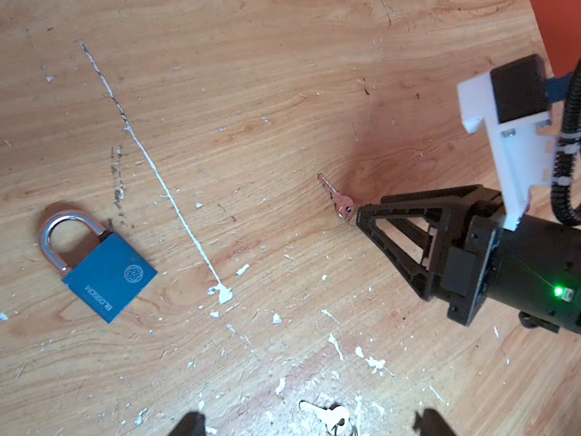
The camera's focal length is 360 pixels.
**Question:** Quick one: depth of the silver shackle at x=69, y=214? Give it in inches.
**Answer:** 8.3 in

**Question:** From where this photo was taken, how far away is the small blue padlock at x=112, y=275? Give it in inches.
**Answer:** 8.3 in

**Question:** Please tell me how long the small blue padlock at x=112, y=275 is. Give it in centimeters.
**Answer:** 6.3 cm

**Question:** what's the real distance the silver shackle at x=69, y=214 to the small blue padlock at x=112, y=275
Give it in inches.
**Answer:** 1.7 in

